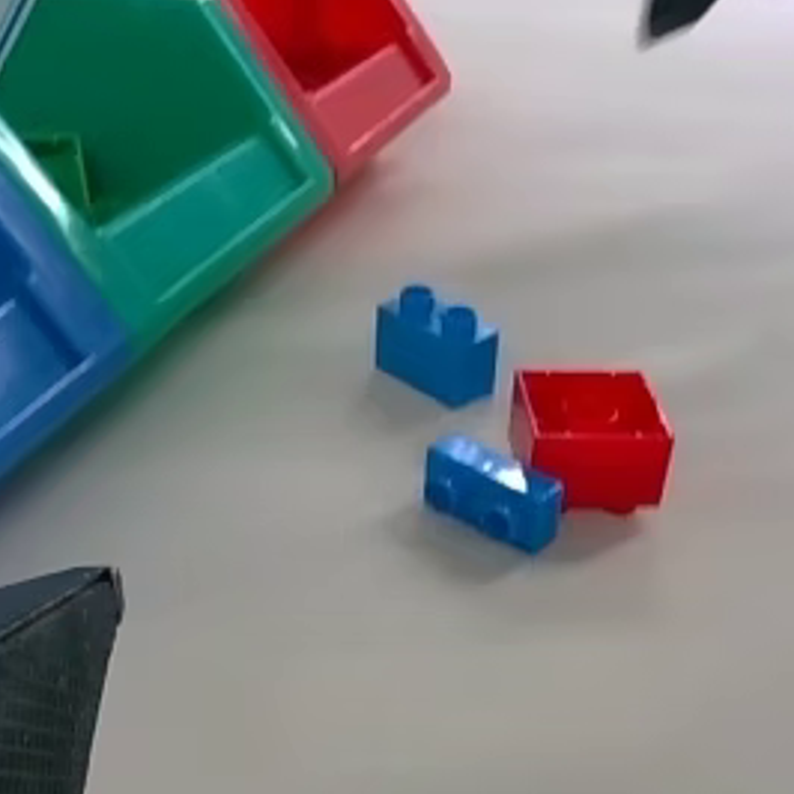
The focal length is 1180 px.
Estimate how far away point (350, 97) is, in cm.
38.6
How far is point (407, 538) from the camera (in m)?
0.262
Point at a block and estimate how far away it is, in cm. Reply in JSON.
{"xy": [592, 431], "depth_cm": 27.4}
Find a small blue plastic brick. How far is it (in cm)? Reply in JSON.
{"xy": [431, 344], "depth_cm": 30.8}
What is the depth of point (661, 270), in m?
0.384
